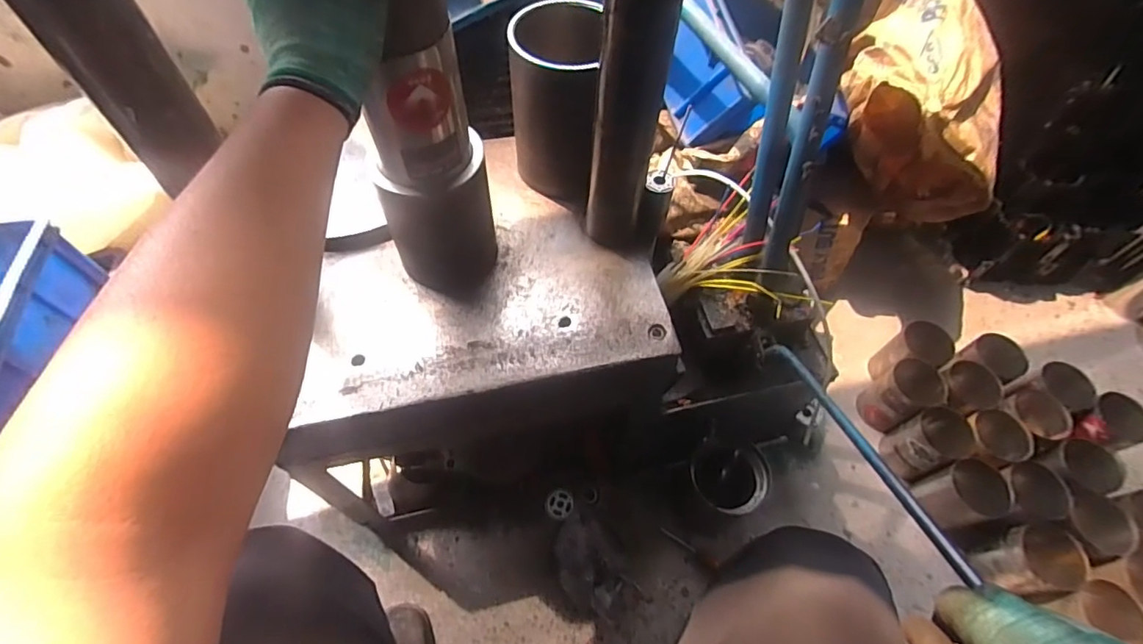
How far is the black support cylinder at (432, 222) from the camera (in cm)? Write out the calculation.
Endpoints: (471, 128), (454, 296)
Physical size ~ 18.0 cm
Size in the image = sqrt((471 - 454)**2 + (296 - 128)**2) = 169 px
Focal length ~ 530 px
Distance = focal length * physical size / size in the image = 530 * 18.0 / 169 = 56.4 cm
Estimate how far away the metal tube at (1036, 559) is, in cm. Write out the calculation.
Endpoints: (972, 564), (1086, 554)
Physical size ~ 17.8 cm
Size in the image = sqrt((1086 - 972)**2 + (564 - 554)**2) = 114 px
Distance = focal length * physical size / size in the image = 530 * 17.8 / 114 = 82.8 cm
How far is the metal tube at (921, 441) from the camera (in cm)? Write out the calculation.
Endpoints: (885, 462), (969, 423)
Physical size ~ 16.4 cm
Size in the image = sqrt((969 - 885)**2 + (462 - 423)**2) = 93 px
Distance = focal length * physical size / size in the image = 530 * 16.4 / 93 = 93.5 cm
